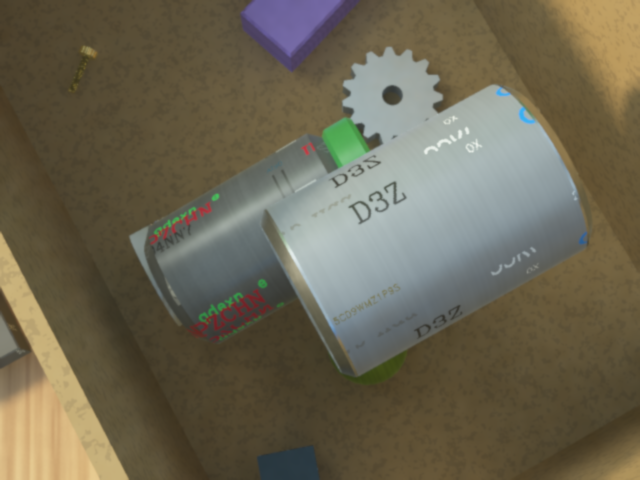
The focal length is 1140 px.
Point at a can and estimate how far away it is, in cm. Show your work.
Location: (430, 227)
Endpoints: (300, 298), (566, 152)
Size in the image = √((566 - 300)² + (298 - 152)²) = 303 px
Physical size ≈ 11.0 cm
Distance = focal length · physical size / size in the image = 1140 · 11.0 / 303 = 41.4 cm
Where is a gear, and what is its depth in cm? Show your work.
Location: (383, 82)
Endpoints: (347, 113), (426, 70)
Size in the image = √((426 - 347)² + (113 - 70)²) = 90 px
Physical size ≈ 4.7 cm
Distance = focal length · physical size / size in the image = 1140 · 4.7 / 90 = 59.5 cm
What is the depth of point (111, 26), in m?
0.61
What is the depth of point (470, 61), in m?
0.61
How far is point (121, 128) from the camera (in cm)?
60.1
